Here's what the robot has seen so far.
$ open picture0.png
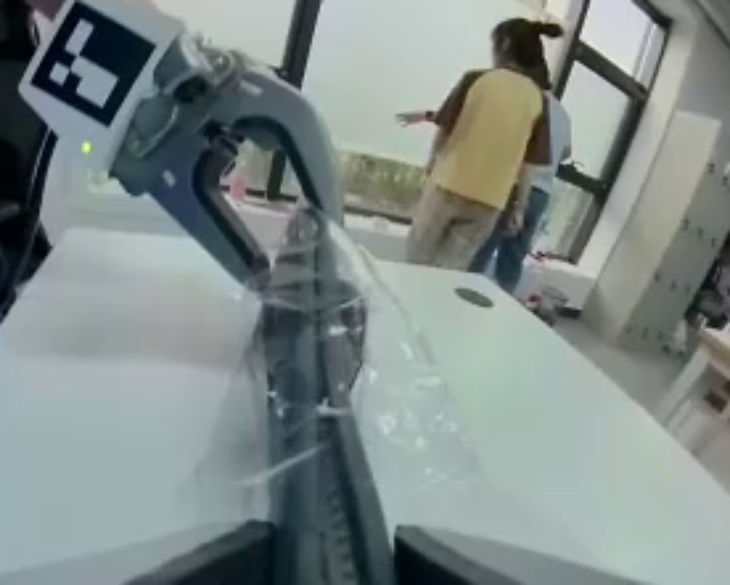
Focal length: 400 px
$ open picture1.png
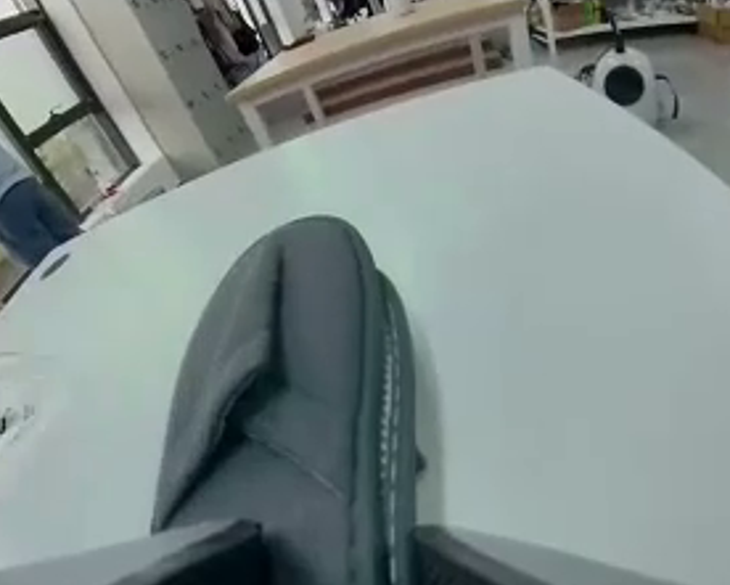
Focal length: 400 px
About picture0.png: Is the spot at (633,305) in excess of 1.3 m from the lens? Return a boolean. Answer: true
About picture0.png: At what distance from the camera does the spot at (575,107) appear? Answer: Maybe 2.69 m.
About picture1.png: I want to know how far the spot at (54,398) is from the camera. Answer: Roughly 0.24 m from the viewpoint.
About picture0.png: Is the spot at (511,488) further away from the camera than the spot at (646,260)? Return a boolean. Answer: false
